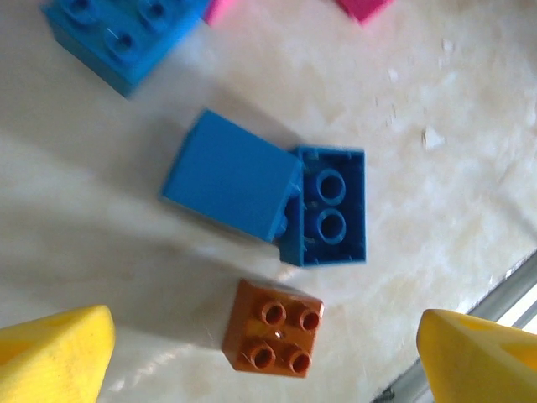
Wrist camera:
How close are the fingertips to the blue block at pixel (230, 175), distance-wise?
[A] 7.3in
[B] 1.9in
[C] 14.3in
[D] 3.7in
B
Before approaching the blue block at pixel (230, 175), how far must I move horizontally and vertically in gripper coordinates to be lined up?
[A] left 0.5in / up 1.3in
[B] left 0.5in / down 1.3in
A
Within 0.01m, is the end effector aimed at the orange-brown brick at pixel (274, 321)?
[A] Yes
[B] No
B
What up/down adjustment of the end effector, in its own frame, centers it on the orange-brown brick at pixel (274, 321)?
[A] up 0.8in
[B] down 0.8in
B
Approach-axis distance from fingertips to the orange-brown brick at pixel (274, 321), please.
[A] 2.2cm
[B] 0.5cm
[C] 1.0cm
A
